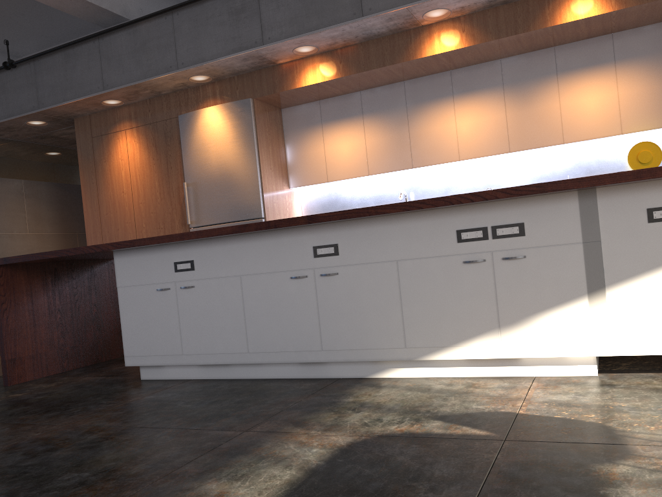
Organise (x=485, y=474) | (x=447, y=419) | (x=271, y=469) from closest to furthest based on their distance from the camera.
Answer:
(x=485, y=474) → (x=271, y=469) → (x=447, y=419)

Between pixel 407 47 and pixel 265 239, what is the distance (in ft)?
8.99

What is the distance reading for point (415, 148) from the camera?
5.82 metres

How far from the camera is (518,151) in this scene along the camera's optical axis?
213 inches

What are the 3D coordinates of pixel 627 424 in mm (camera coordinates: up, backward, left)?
(-589, -2070, -984)

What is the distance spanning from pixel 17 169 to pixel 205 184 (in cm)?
328

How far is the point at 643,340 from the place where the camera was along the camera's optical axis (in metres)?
2.67

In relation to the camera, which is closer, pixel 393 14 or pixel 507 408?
pixel 507 408

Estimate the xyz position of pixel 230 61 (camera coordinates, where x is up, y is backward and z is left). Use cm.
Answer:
(194, -556, 121)

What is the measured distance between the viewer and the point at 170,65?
18.8ft

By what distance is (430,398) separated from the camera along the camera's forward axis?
106 inches

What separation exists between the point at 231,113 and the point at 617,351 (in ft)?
15.0

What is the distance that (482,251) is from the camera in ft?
9.67

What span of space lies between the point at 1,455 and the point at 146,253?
1642mm

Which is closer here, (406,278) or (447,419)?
(447,419)

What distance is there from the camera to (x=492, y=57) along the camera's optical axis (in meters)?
5.37

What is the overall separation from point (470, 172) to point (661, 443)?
4263 millimetres

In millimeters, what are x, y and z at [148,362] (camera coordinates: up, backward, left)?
(-686, -3892, 1407)

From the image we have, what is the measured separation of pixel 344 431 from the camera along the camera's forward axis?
232cm

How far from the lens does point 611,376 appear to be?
109 inches

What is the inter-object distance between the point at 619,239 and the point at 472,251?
0.69 metres

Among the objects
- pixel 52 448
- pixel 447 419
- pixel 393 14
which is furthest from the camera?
pixel 393 14

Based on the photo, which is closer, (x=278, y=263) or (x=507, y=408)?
(x=507, y=408)
